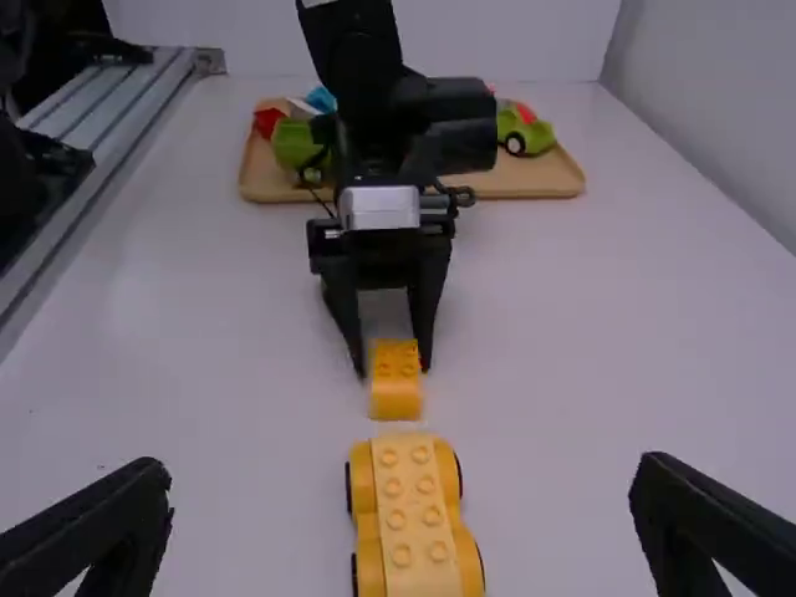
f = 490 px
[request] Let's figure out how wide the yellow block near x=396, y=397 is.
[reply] It's about 2.9 cm across.
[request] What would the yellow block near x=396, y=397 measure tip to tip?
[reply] Probably 5.2 cm.
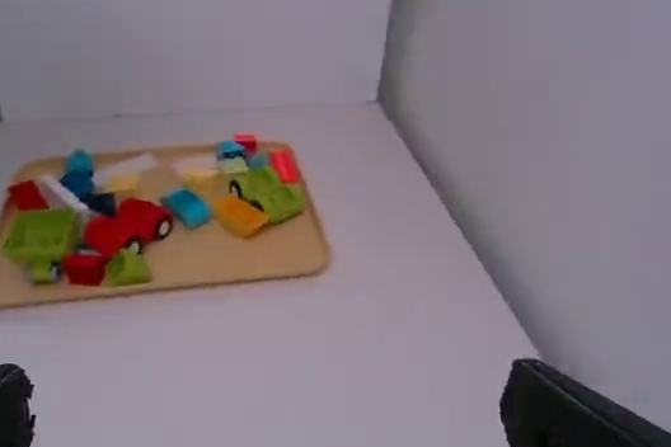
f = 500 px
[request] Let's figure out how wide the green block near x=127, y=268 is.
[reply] It's about 4.5 cm across.
